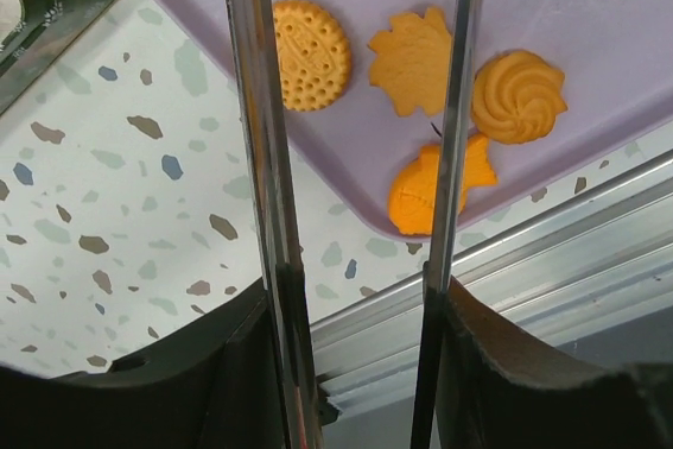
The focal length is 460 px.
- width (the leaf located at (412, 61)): 31 millimetres
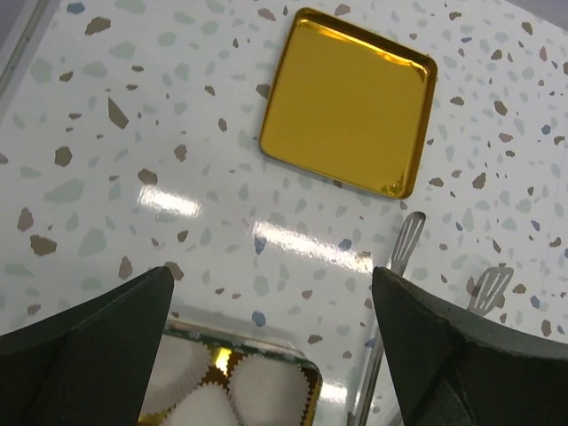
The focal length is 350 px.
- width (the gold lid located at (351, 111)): 179 millimetres
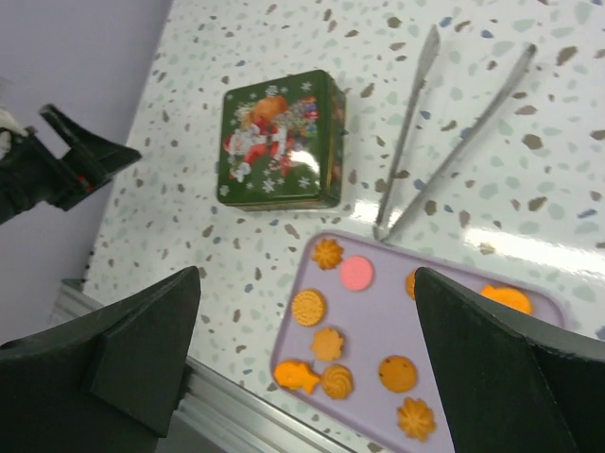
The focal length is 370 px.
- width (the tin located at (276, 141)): 176 millimetres
